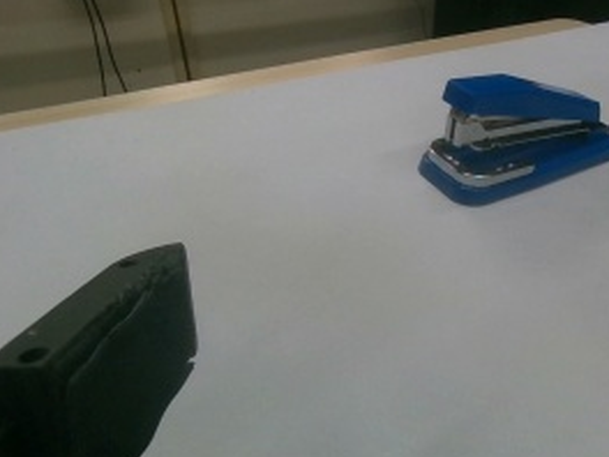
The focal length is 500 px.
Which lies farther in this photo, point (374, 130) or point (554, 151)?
point (374, 130)

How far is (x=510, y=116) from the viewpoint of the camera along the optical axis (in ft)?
0.894

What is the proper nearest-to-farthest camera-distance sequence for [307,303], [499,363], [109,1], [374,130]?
[499,363] < [307,303] < [374,130] < [109,1]

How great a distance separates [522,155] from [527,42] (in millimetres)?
282

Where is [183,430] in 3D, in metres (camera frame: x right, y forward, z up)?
(-0.041, 0.179, -0.070)

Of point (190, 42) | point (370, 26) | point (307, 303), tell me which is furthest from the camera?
point (370, 26)

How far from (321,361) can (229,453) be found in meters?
0.048

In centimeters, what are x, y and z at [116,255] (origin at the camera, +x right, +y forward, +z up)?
(-9.1, 26.1, -1.3)

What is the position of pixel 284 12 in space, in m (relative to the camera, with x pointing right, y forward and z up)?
(-0.055, 1.572, 0.668)

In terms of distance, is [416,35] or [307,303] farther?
[416,35]

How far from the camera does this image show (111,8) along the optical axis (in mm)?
1343

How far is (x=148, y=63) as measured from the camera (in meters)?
1.453

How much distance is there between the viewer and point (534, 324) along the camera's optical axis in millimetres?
202

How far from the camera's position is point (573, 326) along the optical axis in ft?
0.652

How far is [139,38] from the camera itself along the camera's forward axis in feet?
4.626

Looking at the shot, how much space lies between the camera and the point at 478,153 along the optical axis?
0.278 m

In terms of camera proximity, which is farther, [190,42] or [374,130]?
[190,42]

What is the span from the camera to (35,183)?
12.69 inches

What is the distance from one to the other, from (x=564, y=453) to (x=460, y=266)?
0.319 feet

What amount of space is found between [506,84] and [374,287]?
14.2cm

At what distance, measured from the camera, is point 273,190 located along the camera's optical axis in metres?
0.301

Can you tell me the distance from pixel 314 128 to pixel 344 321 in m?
0.188

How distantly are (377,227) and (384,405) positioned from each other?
0.356 feet
